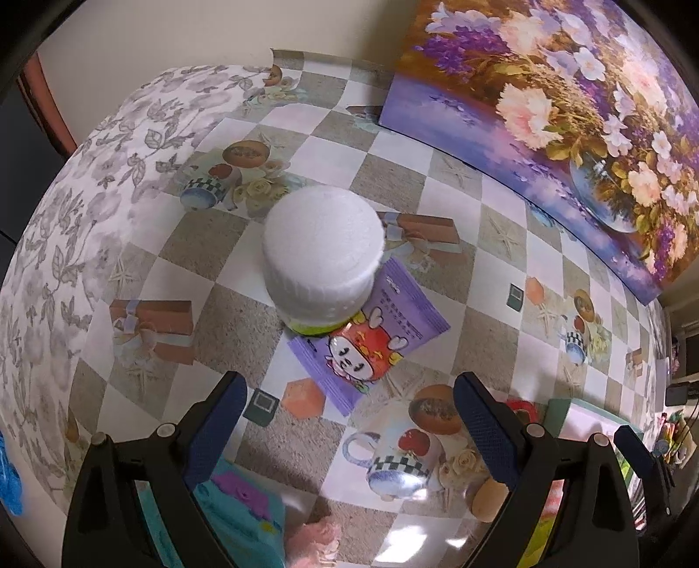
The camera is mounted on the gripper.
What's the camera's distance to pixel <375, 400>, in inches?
7.3in
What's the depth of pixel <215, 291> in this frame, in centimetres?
19.0cm
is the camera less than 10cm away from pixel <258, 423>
no
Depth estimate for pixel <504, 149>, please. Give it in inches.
9.1in
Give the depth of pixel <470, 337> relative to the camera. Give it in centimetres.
20.7cm
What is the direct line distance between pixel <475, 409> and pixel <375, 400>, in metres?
0.104m
